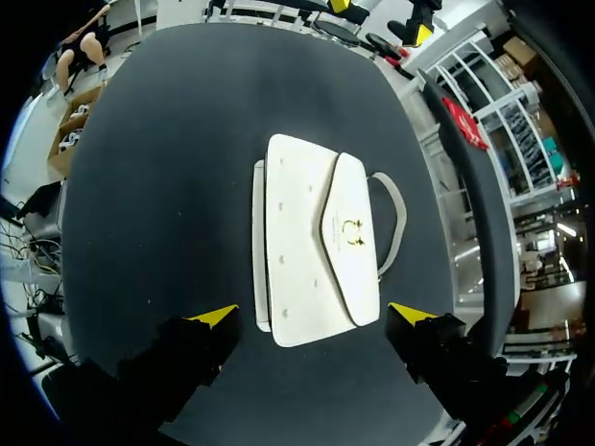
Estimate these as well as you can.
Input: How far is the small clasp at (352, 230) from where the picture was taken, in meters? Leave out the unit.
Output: 0.200
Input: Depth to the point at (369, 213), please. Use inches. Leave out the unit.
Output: 8.8
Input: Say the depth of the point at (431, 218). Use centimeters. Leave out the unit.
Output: 36.2
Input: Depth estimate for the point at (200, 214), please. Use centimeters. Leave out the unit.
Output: 20.6
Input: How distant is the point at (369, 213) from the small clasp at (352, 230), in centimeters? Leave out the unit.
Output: 4.1
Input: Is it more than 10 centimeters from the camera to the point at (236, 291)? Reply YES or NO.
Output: YES
